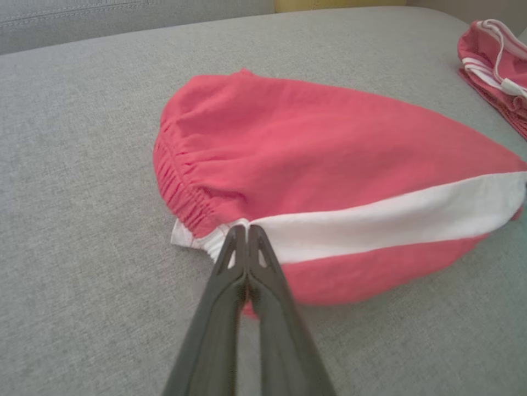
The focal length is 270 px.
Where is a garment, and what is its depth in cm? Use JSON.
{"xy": [376, 187], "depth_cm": 13.4}
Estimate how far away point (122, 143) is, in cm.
18.5
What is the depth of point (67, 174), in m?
0.17
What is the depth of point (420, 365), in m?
0.15
